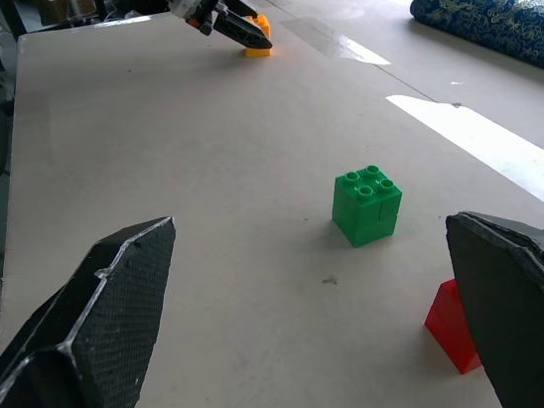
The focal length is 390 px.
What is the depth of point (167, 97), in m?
0.41
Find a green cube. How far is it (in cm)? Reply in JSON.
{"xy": [366, 202], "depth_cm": 22.8}
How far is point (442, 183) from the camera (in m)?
0.29
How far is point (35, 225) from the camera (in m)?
0.28
